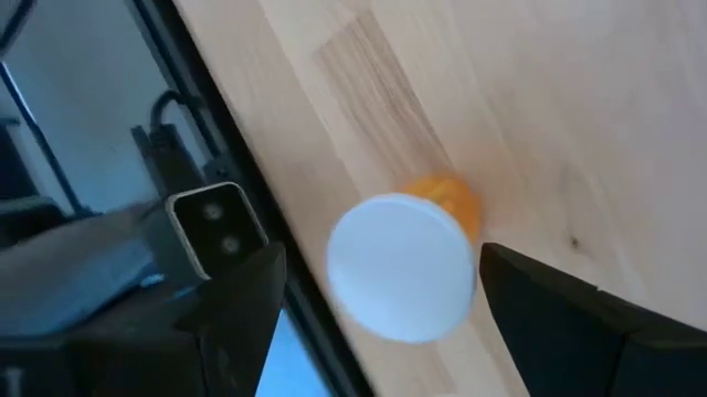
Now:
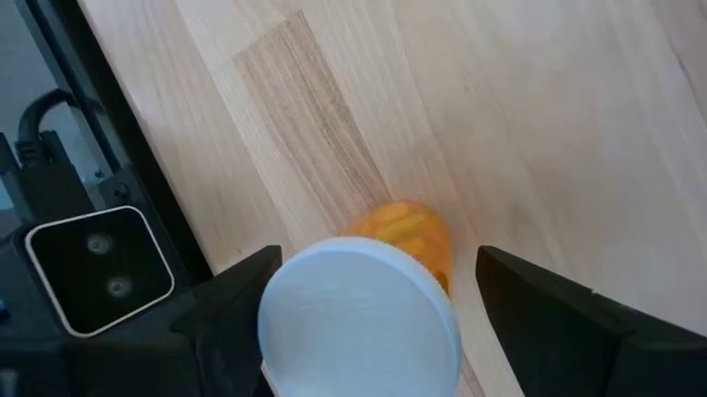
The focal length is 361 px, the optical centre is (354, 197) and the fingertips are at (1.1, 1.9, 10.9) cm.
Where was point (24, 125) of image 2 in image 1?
[152, 120]
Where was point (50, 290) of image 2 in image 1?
[190, 246]
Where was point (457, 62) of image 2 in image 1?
[506, 36]
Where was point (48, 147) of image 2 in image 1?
[170, 136]
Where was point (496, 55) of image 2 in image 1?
[542, 30]
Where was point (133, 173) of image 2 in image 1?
[230, 156]
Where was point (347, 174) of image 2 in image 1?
[411, 145]
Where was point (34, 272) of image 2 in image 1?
[176, 232]
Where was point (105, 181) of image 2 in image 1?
[208, 164]
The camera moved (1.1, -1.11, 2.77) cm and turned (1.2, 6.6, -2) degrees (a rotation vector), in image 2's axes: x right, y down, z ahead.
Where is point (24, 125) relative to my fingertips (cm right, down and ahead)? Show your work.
In image 1: (152, 120)
Lens distortion: small
Corrected for the turn = (152, 120) rotated by (-1.2, -6.6, 2) degrees = (97, 114)
Shift in x = 97 - 24 = 73 px
Pixels from centre = 97 - 354 = -257 px
Depth = (focal length · move right - pixels from centre · move ahead) / shift = (361 · 1.1 - (-257) · 2.77) / 73 = (397.1 - (-711.89)) / 73 = 1108.99 / 73 = 15.2 cm
Right of the camera ≈ -14.1 cm
Down from the camera ≈ -3.1 cm
From the fingertips = (right, down, depth) - fingertips = (-14.1, -3.1, 15.2) - (1.1, 1.9, 10.9) = (-15.2, -5.0, 4.3) cm
If I closed now, would that point be between the fingertips? no
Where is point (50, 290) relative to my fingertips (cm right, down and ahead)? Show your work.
In image 1: (190, 246)
Lens distortion: small
Corrected for the turn = (190, 246) rotated by (-1.2, -6.6, 2) degrees = (134, 250)
Shift in x = 134 - 50 = 84 px
Pixels from centre = 134 - 354 = -220 px
Depth = (focal length · move right - pixels from centre · move ahead) / shift = (361 · 1.1 - (-220) · 2.77) / 84 = (397.1 - (-609.4)) / 84 = 1006.5 / 84 = 12.0 cm
Right of the camera ≈ -10.3 cm
Down from the camera ≈ 3.1 cm
From the fingertips = (right, down, depth) - fingertips = (-10.3, 3.1, 12.0) - (1.1, 1.9, 10.9) = (-11.4, 1.2, 1.1) cm
If I closed now, would that point be between the fingertips? no
